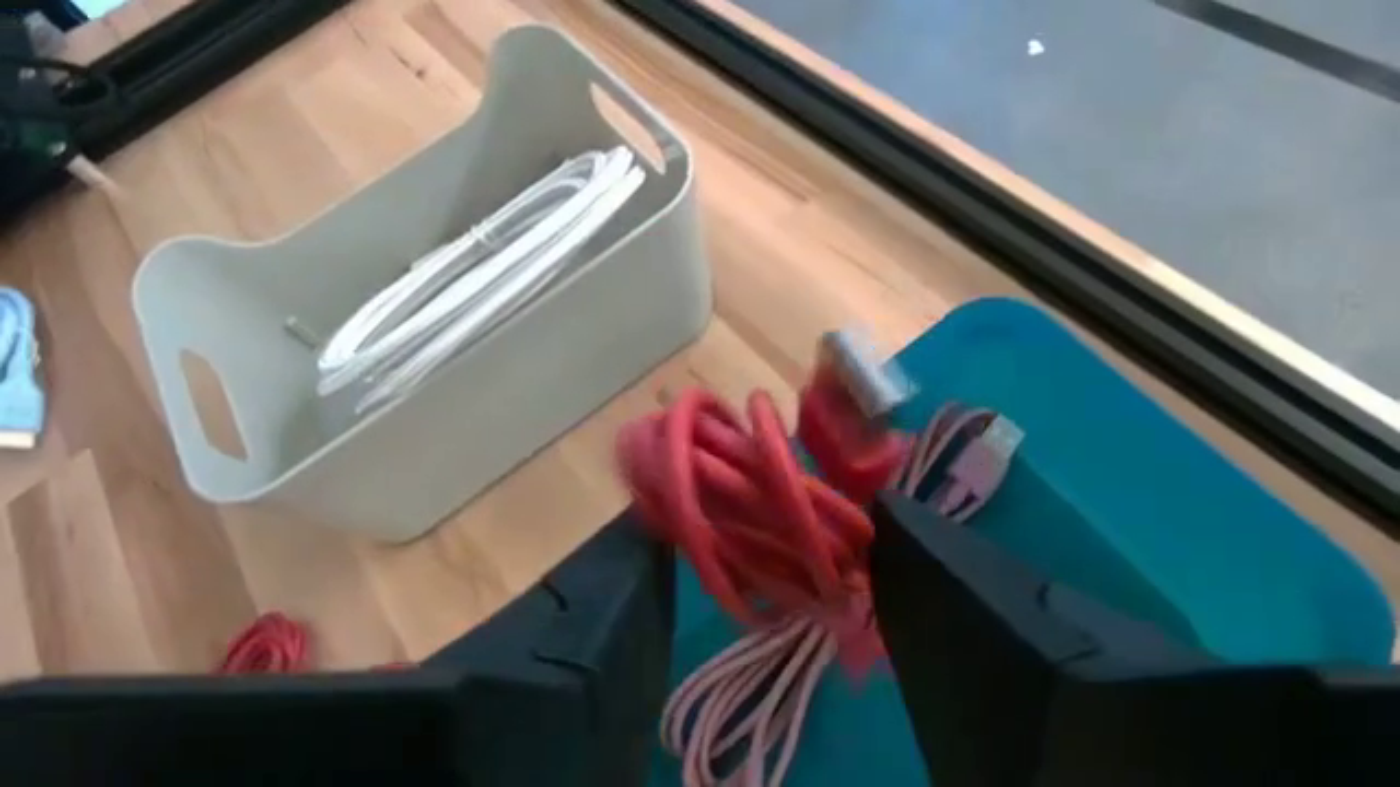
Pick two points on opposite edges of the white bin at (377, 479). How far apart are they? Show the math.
Actual size ≈ 19.3 cm
Opposite edges: (179, 458), (686, 146)
Apparent size = √((686 - 179)² + (458 - 146)²) = 595 px
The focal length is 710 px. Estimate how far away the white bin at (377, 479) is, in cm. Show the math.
Depth = focal length · actual size / apparent size = 710 · 19.3 / 595 = 23.0 cm
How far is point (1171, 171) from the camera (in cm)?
133.3
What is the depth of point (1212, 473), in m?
0.185
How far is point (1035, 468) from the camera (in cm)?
24.5
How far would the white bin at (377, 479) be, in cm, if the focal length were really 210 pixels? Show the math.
Depth = focal length · actual size / apparent size = 210 · 19.3 / 595 = 6.8 cm
